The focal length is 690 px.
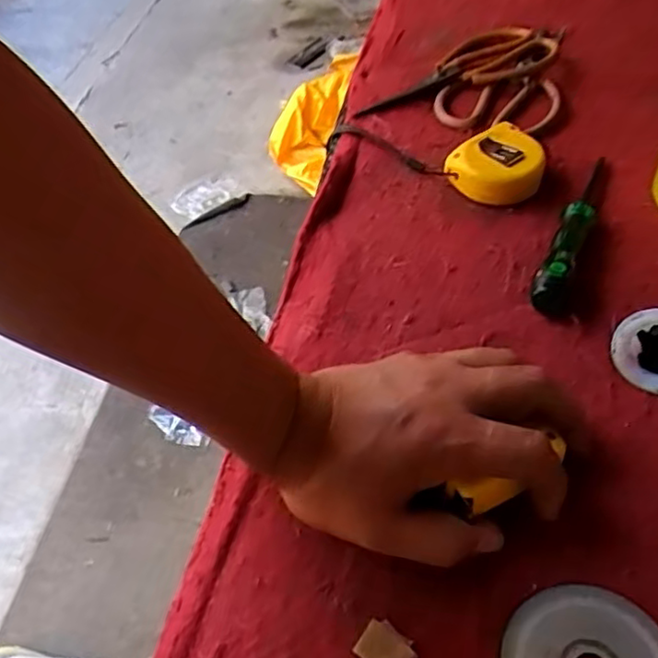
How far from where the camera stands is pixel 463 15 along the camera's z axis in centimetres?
73.3

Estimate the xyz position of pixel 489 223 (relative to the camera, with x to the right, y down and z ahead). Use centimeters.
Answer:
(12.4, -8.1, 52.7)

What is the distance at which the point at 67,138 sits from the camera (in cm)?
27.8

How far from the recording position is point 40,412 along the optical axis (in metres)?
1.466

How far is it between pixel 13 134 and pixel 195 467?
1132 mm

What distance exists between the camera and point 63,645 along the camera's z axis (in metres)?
1.135

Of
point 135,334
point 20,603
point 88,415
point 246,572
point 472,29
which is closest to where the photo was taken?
point 135,334

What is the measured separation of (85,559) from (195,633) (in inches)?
39.70

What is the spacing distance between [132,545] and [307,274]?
92.9cm

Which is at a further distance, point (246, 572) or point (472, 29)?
point (472, 29)

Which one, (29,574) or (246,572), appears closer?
(246,572)

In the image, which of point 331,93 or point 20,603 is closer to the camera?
point 20,603

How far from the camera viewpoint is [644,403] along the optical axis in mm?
412

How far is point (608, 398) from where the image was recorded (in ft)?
1.380

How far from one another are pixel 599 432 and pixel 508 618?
12.2 centimetres

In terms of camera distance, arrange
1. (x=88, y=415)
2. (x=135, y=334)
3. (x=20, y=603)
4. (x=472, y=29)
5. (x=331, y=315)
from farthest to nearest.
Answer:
(x=88, y=415)
(x=20, y=603)
(x=472, y=29)
(x=331, y=315)
(x=135, y=334)

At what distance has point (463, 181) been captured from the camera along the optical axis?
0.549m

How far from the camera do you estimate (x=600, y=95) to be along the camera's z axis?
668 mm

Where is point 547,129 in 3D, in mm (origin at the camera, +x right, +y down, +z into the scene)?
(195, -178, 610)

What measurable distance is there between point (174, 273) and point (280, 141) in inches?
63.30

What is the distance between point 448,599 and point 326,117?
1.625 m

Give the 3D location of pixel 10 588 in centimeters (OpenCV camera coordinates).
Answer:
(-56.6, 46.1, 121.8)

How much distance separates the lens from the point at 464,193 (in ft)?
1.800
